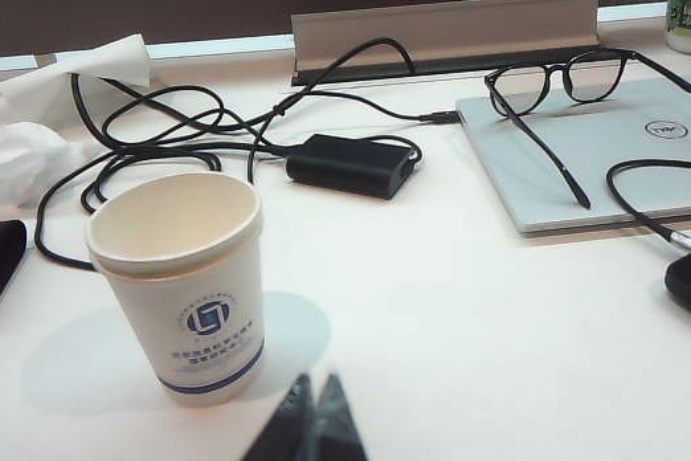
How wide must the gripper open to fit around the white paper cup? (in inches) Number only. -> 2.5
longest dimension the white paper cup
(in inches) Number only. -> 4.2
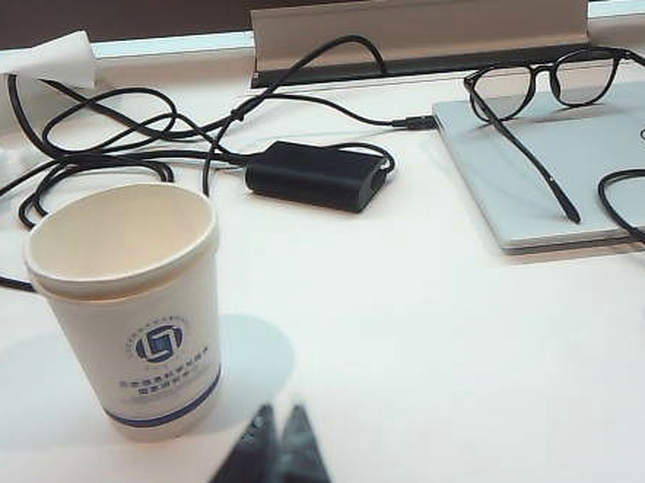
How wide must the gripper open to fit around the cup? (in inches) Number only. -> 2.5
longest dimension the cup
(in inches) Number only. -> 4.1
